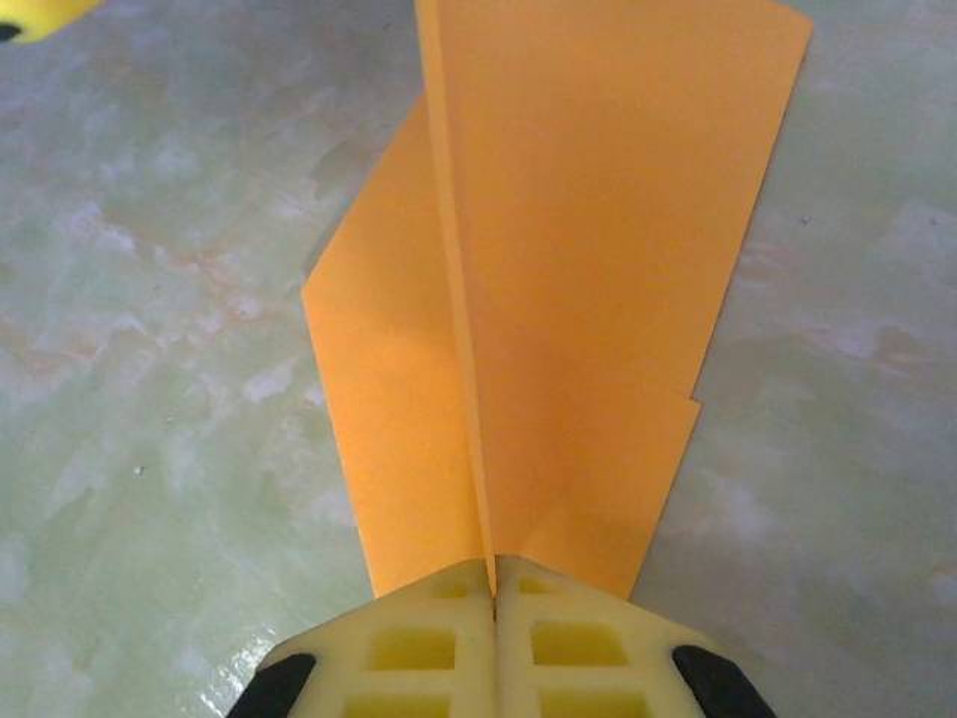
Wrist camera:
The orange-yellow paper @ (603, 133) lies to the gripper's right.
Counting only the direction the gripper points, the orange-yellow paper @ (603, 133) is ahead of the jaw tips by eight centimetres.
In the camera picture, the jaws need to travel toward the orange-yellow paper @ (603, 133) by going up.
